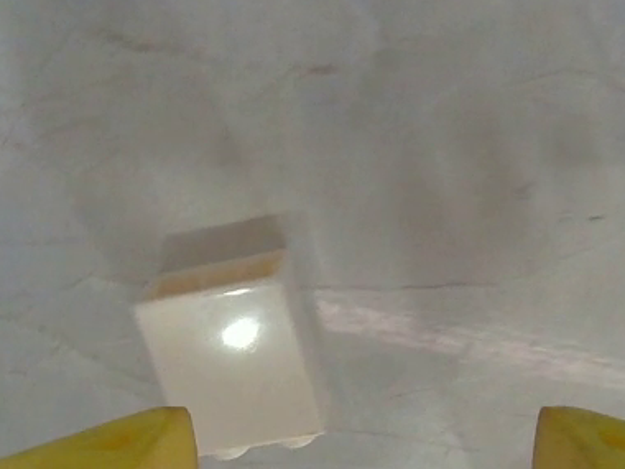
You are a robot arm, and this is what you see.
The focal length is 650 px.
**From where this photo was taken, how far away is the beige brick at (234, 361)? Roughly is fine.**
approx. 137 mm

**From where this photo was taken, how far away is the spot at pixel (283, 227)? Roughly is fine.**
approx. 143 mm

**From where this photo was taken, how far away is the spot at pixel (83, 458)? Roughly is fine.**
approx. 77 mm

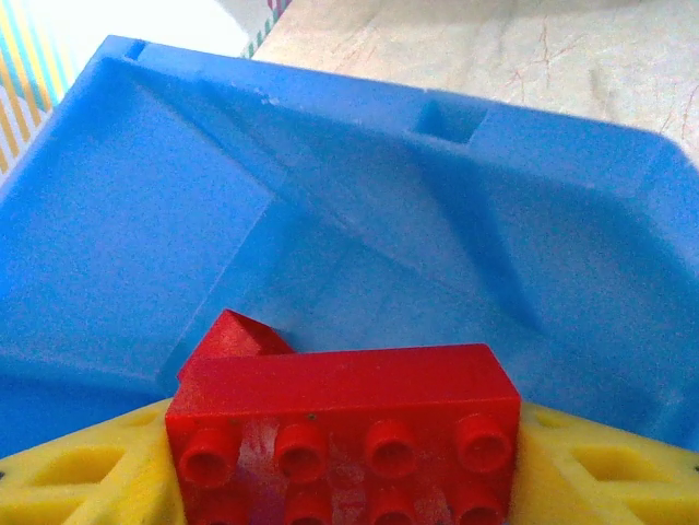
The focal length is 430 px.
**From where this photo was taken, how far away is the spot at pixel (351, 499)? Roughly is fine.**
approx. 77 mm

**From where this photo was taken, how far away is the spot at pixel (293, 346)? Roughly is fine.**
approx. 208 mm

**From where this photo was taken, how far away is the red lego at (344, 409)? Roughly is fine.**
approx. 73 mm

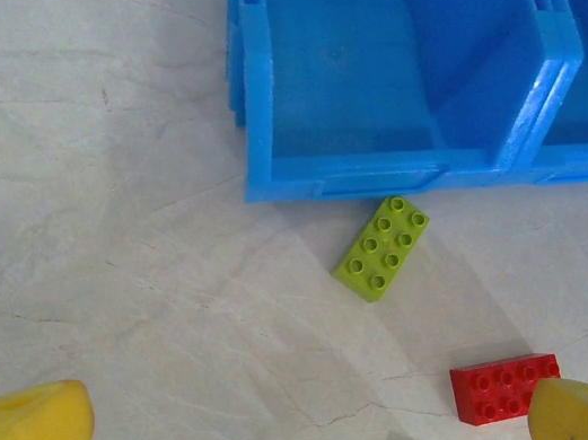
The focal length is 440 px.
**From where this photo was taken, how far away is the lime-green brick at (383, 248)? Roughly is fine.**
approx. 268 mm

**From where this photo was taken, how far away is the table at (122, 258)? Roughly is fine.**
approx. 260 mm

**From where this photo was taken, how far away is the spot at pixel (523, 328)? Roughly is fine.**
approx. 288 mm

